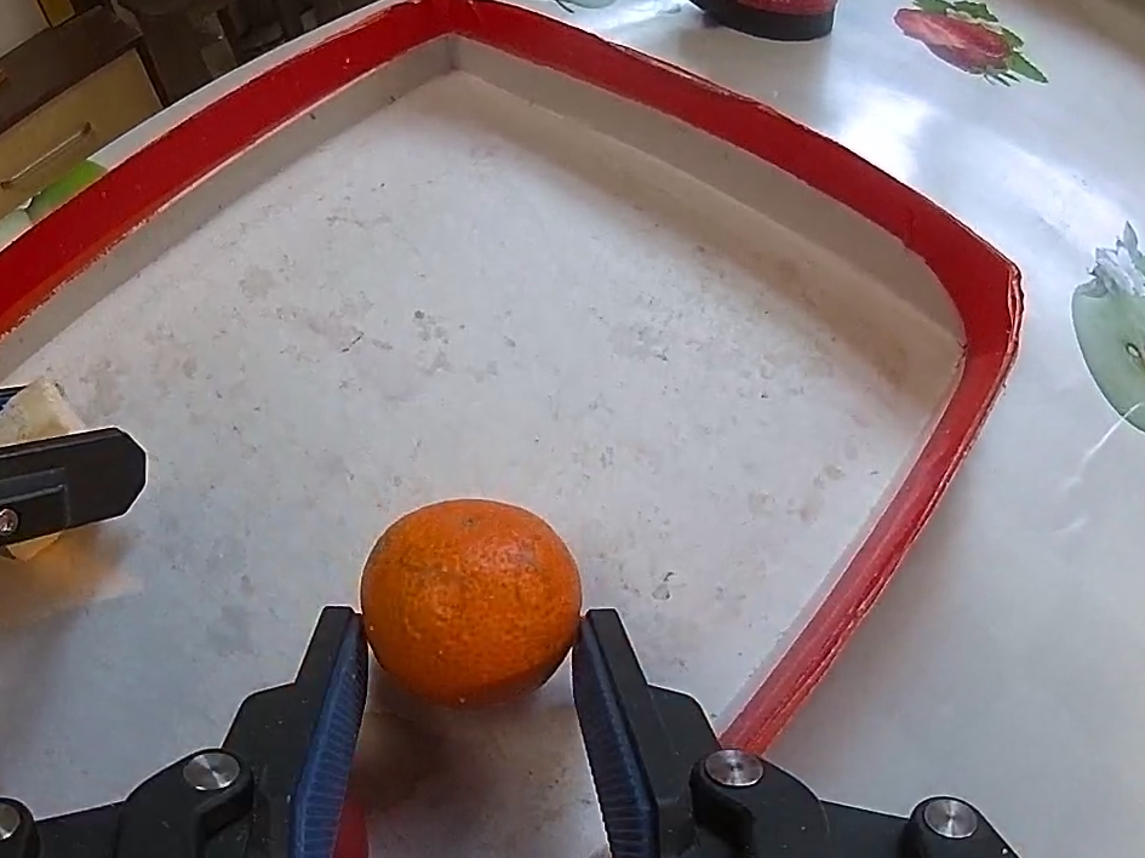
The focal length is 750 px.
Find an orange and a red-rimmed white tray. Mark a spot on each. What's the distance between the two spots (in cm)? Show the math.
Orange: at (471, 600), depth ≈ 10.6 cm
Red-rimmed white tray: at (978, 379), depth ≈ 12.9 cm
Difference in the image plane ≈ 11.2 cm
Depth difference = 12.9 − 10.6 = 2.3 cm
Total distance = √(difference in the image plane² + depth difference²) = √(11.2² + 2.3²) = 11.4 cm
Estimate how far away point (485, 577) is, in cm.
10.7
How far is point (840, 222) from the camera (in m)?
0.166
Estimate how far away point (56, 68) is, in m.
1.347
